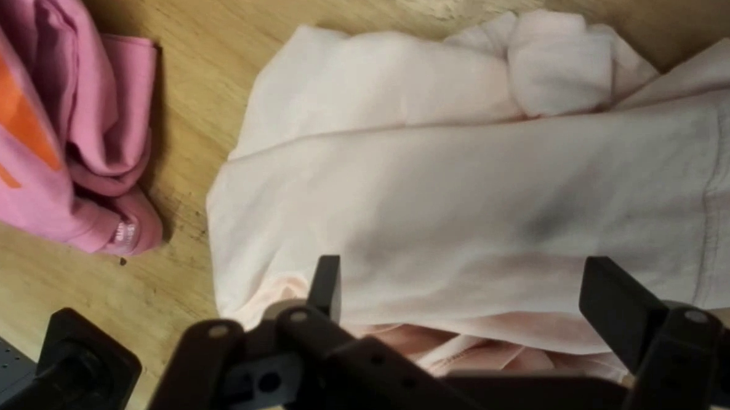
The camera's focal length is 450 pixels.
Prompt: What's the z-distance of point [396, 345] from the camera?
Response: Depth: 0.208 m.

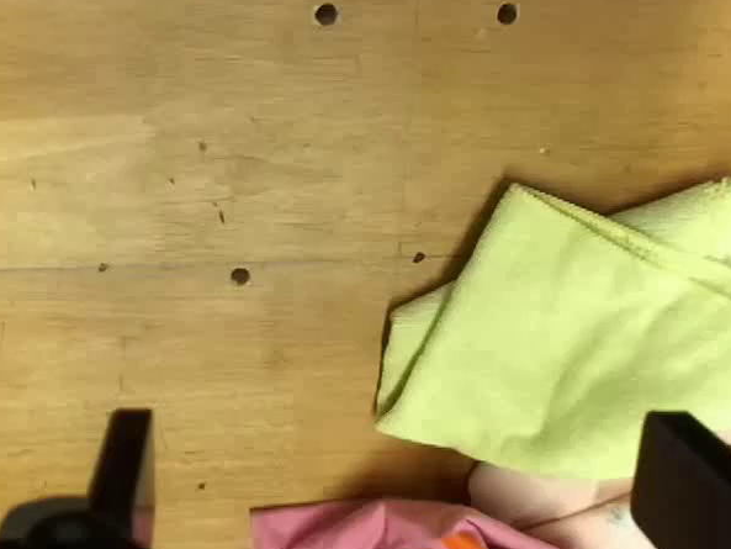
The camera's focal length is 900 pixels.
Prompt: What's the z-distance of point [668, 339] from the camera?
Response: Depth: 0.462 m.

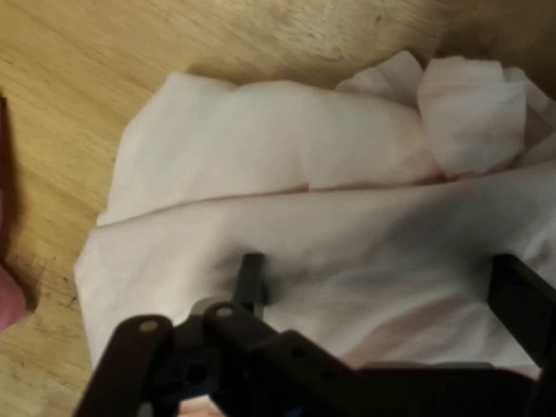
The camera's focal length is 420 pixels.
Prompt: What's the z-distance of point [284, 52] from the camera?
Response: Depth: 0.171 m.

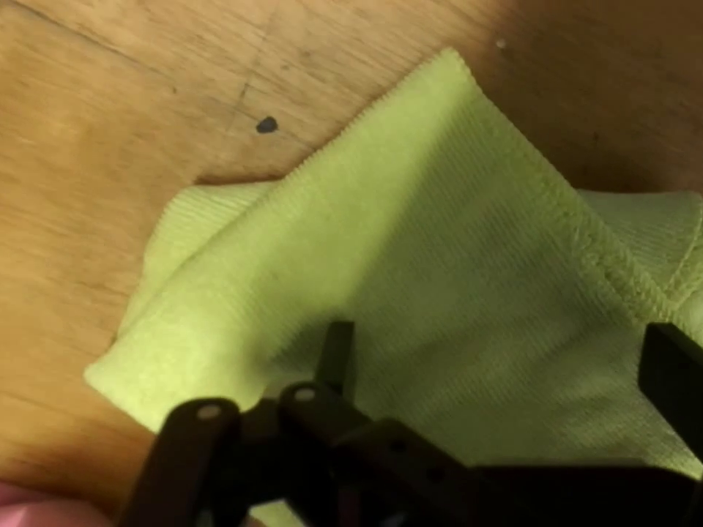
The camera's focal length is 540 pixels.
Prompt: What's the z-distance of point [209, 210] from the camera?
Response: Depth: 0.161 m.

